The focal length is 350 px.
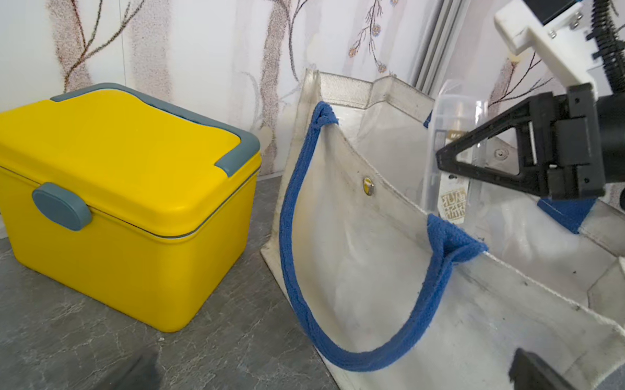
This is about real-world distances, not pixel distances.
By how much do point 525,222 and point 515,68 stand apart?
440mm

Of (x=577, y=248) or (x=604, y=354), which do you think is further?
(x=577, y=248)

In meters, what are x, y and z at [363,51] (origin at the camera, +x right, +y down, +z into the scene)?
(0.099, -0.256, 0.642)

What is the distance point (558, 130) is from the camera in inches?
7.84

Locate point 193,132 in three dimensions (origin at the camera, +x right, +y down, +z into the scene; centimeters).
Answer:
(-11.9, -6.1, 36.1)

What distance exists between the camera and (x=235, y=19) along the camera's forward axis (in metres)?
0.476

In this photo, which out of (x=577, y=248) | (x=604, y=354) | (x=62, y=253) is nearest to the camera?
(x=604, y=354)

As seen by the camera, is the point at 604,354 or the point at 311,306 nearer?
the point at 604,354

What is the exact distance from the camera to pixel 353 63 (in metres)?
0.642

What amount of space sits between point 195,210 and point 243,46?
0.988 feet

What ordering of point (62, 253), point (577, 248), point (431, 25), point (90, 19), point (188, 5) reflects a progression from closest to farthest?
point (577, 248) < point (62, 253) < point (90, 19) < point (188, 5) < point (431, 25)

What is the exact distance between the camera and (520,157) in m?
0.227

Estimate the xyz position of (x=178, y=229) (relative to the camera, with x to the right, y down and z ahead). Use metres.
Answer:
(-0.104, 0.024, 0.285)

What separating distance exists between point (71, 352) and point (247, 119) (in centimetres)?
35.6

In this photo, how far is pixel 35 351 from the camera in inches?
12.90

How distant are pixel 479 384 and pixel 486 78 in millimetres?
600

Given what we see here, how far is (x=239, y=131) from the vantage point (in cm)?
38.3

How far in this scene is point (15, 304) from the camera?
356 mm

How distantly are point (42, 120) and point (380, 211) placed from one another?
30.8cm

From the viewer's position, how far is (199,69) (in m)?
0.484

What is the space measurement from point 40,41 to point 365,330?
1.384ft

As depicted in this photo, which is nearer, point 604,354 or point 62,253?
point 604,354

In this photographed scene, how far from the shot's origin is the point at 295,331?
15.29 inches
